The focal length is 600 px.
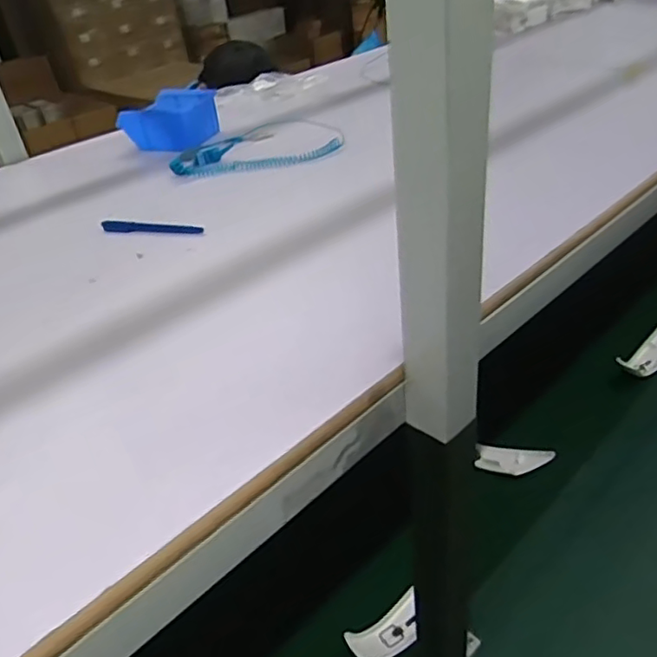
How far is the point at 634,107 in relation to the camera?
1.02m

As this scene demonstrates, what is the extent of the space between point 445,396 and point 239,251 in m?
0.31

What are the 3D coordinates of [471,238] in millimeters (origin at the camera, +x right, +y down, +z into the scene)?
(90, -57, 375)

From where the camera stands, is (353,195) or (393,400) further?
(353,195)

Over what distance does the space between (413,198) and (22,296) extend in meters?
0.45

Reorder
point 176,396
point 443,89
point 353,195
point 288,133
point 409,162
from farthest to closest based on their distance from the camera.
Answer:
point 288,133
point 353,195
point 176,396
point 409,162
point 443,89

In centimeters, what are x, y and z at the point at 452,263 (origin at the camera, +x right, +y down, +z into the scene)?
(7.6, -4.0, 36.9)

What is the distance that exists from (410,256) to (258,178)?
48.9cm

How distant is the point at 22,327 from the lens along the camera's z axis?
0.57 m

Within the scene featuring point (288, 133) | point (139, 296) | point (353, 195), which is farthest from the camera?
point (288, 133)

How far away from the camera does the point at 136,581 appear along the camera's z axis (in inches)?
13.02

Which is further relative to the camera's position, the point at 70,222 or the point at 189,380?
the point at 70,222

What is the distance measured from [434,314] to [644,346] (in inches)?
36.43

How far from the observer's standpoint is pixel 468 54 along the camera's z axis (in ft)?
1.00

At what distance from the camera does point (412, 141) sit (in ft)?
1.11

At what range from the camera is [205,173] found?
2.867 ft

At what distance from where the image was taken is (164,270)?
64.2 cm

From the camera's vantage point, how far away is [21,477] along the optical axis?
452 millimetres

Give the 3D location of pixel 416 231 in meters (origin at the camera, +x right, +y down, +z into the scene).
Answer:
(0.055, -0.061, 0.373)

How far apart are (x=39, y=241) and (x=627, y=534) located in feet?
3.01

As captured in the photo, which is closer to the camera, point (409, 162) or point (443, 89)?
point (443, 89)

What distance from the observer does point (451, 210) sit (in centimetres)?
34.9

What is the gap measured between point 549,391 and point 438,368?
894 millimetres
